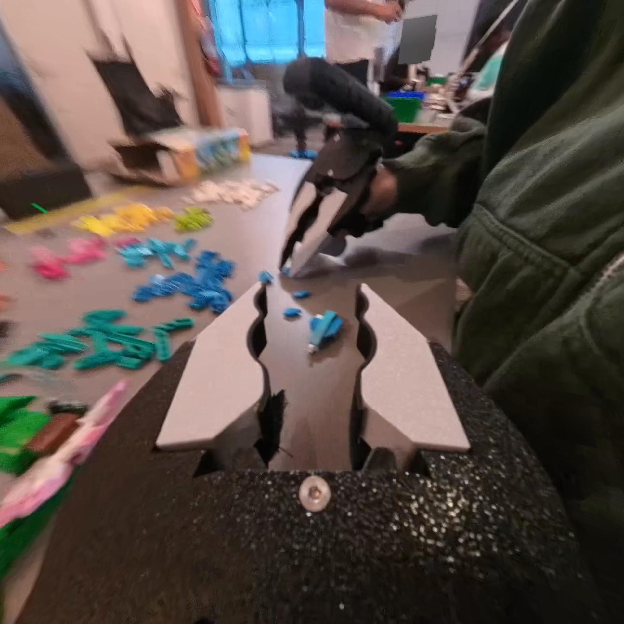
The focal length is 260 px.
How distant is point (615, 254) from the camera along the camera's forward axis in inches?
3.89

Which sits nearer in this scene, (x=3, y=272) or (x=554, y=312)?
(x=554, y=312)

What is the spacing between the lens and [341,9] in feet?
4.814

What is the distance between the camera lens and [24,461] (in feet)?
0.365

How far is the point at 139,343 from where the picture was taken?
0.706 feet

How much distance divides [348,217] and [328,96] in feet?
0.313

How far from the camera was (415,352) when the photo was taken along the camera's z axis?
0.088m

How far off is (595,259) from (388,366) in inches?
3.92

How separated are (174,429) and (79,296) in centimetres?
28.9

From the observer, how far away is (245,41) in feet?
14.398

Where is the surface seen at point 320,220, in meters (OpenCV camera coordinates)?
(0.009, -0.094, 0.269)

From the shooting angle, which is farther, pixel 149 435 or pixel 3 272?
pixel 3 272

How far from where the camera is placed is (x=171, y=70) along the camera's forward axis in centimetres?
388.6

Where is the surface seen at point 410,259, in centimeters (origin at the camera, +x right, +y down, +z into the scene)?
(12.4, -6.5, 32.8)

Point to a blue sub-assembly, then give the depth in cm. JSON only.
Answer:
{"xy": [325, 327], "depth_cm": 21.8}

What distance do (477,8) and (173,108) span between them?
4641mm

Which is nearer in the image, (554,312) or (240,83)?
(554,312)

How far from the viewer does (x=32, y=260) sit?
1.042 feet
